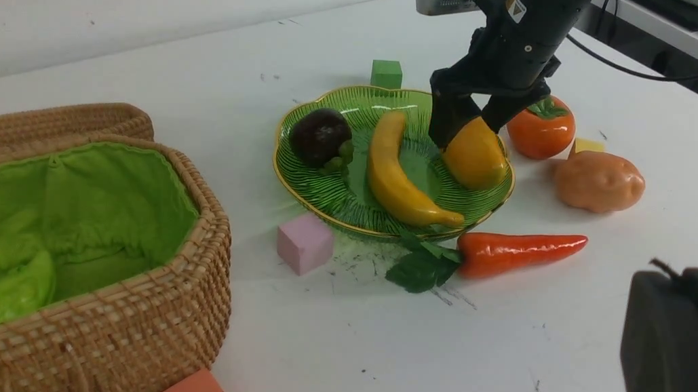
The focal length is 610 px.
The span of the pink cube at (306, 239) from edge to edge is 5.0 cm.
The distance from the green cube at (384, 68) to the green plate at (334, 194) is 21.1 cm.
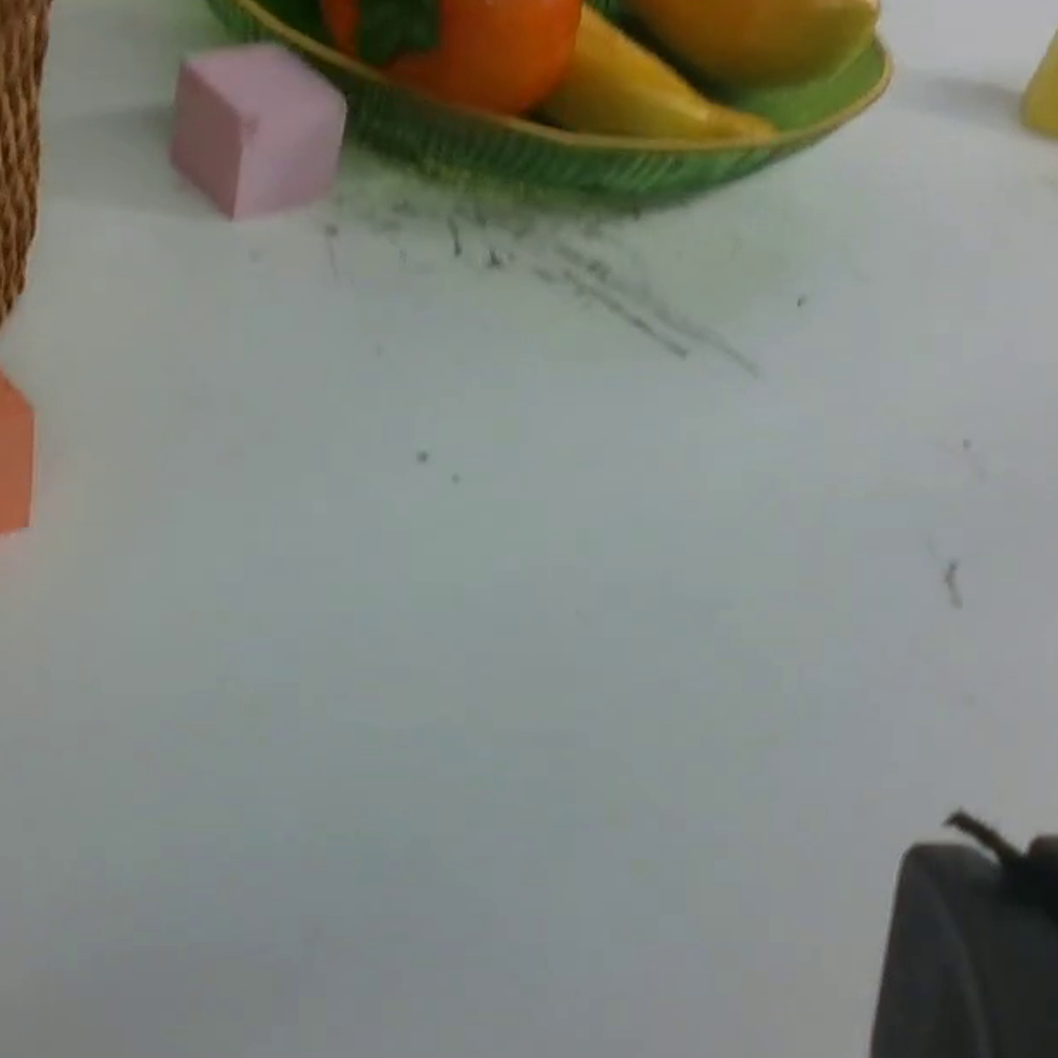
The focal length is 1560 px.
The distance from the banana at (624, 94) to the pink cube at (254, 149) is 11.8 cm.
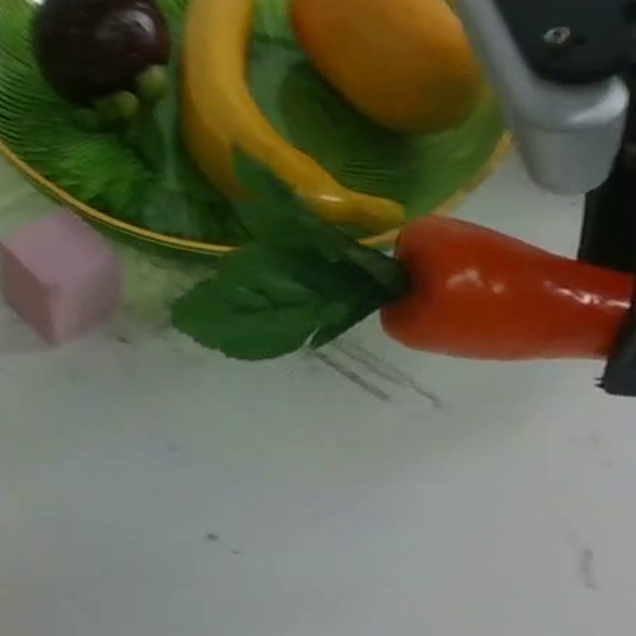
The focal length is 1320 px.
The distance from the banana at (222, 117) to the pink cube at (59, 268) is 10.6 cm.
